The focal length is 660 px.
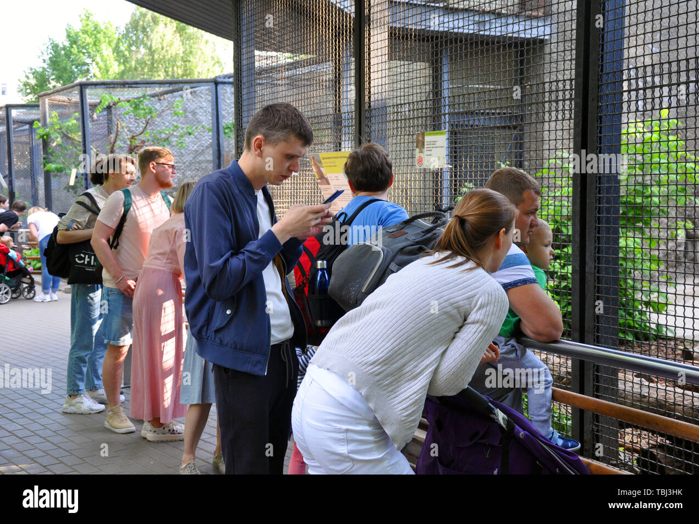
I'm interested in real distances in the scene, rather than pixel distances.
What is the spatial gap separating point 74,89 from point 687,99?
13.0m

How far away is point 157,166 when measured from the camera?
5.41 m

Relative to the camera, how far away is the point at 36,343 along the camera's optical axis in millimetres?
9059

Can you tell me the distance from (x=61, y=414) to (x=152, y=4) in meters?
5.00

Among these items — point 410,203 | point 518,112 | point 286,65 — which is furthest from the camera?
point 286,65

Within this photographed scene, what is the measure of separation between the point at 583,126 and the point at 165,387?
357 centimetres

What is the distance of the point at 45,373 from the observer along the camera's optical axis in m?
7.47

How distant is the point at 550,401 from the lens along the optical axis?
117 inches

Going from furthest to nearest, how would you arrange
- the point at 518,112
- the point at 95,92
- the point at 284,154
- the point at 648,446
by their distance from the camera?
the point at 95,92 > the point at 518,112 > the point at 648,446 > the point at 284,154

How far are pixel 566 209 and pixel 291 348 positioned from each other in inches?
101

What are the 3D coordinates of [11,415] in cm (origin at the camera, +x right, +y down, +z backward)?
(-305, 139, -598)

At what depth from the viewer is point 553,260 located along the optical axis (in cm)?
440

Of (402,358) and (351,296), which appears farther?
(351,296)

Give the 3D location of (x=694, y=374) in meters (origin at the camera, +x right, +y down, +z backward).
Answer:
(1.20, 0.39, -2.29)

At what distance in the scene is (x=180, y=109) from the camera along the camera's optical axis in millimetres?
18334

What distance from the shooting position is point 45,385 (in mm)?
7078

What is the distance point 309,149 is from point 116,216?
1.90 m

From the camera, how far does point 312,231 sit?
270cm

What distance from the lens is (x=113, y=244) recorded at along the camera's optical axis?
5.51 metres

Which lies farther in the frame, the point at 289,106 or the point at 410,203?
the point at 410,203

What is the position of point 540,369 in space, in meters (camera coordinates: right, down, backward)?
(0.86, 0.48, -2.97)

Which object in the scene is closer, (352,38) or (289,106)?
(289,106)

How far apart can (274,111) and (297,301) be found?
1.08 meters
